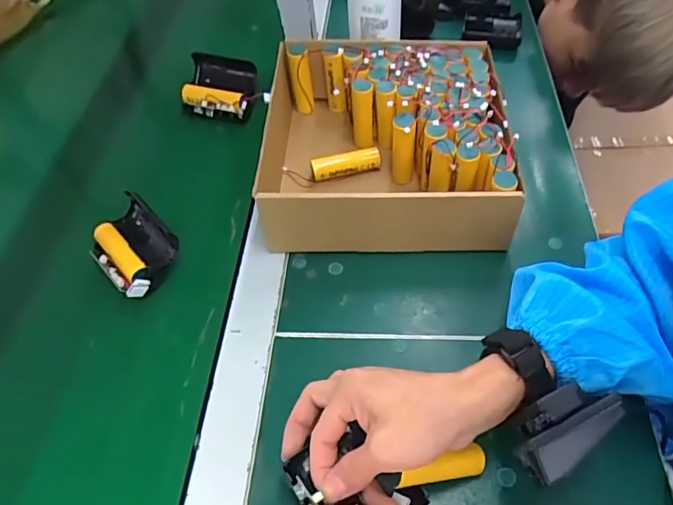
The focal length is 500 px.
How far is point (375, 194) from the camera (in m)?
0.46
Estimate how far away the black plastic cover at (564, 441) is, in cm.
29.9
